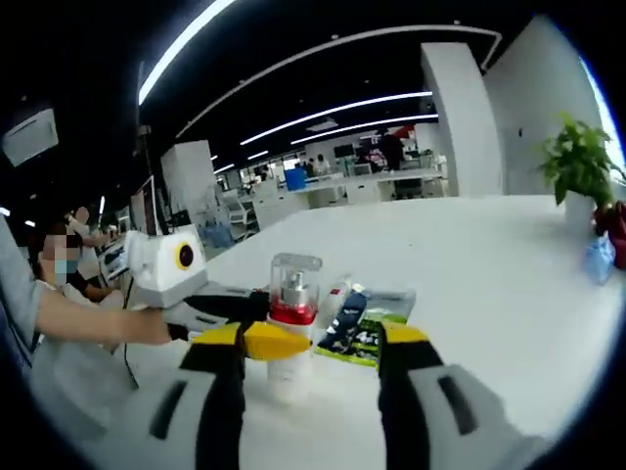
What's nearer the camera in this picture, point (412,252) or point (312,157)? point (412,252)
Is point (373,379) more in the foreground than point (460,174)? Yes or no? yes
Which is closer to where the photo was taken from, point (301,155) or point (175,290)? point (175,290)
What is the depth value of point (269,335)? 13.4 cm
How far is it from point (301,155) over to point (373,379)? 544.1 cm
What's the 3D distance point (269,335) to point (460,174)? 271.5 cm
